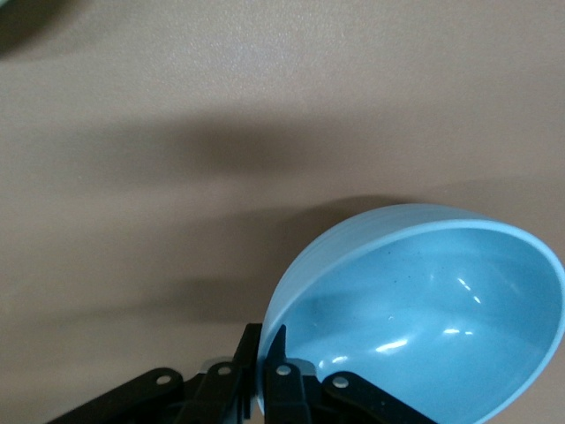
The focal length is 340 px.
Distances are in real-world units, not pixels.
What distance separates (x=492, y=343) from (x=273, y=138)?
142 millimetres

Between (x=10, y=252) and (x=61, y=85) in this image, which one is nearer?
(x=61, y=85)

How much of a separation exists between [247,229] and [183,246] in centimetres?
3.5

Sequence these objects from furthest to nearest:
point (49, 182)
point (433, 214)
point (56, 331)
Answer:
point (56, 331) → point (49, 182) → point (433, 214)

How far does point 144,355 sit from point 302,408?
13.8 centimetres

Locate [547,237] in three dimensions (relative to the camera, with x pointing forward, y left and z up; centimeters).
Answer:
(19.1, -14.8, -1.2)

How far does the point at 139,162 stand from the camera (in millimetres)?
161

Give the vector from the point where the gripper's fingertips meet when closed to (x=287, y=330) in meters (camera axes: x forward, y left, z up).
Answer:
(0.001, -0.011, 0.007)

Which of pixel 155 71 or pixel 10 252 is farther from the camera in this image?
pixel 10 252

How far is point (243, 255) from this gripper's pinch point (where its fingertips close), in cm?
4.5

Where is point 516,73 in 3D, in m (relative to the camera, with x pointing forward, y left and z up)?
(0.161, -0.110, 0.068)

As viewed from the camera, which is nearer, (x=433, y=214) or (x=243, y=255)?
(x=433, y=214)

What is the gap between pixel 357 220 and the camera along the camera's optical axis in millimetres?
148

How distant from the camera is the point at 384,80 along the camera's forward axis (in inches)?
6.20

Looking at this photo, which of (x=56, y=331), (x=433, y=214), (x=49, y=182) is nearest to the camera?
(x=433, y=214)

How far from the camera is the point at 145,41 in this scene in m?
0.14

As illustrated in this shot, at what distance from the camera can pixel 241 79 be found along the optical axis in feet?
0.50

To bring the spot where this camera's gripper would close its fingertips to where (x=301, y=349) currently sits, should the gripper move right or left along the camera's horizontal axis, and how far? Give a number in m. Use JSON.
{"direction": "right", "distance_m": 0.018}

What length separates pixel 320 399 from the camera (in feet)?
0.36

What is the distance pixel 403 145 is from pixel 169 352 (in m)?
0.17

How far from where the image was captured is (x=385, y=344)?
18.1 centimetres

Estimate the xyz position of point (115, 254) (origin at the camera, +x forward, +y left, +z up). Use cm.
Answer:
(17.5, 8.7, -2.0)

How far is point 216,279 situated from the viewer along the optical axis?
7.17 inches

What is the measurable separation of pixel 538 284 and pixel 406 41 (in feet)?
0.39

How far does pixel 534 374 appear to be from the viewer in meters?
0.15

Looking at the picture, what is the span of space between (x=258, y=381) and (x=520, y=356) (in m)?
0.12

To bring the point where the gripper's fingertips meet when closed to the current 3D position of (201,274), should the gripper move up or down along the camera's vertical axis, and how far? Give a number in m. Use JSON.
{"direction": "up", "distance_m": 0.031}
